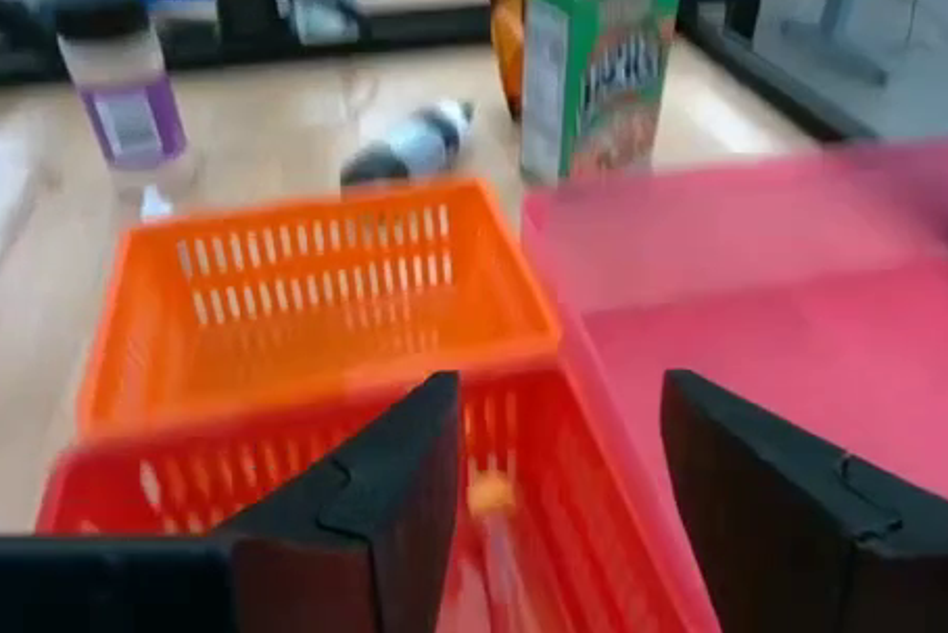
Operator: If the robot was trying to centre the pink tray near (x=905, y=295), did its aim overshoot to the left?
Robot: yes
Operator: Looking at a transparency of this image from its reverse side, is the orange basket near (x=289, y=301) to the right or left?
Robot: right
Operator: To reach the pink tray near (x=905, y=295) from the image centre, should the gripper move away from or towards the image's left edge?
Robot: away from
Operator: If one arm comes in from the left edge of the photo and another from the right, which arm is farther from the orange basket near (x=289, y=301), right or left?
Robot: right
